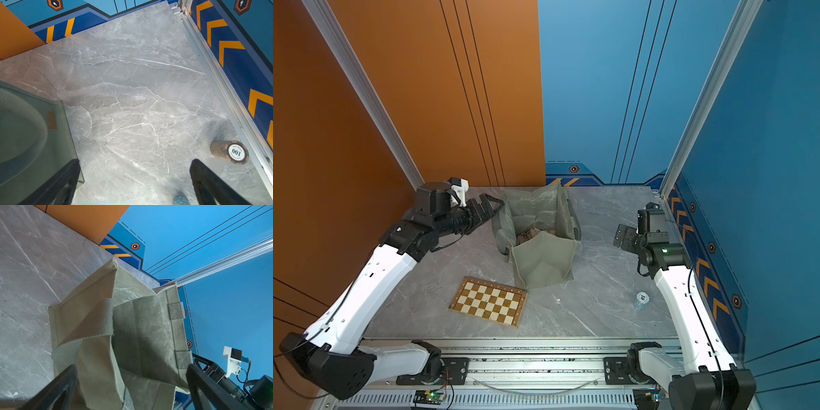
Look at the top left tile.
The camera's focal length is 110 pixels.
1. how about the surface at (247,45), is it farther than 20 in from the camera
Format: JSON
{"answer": false}
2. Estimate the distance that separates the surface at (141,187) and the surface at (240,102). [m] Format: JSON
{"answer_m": 0.373}
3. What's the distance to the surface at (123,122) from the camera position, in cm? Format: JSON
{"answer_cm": 33.6}
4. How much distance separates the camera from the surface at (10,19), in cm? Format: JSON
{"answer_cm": 37.2}
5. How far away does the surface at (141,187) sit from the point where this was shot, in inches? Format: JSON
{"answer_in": 11.3}
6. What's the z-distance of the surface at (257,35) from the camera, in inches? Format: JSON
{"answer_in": 10.5}
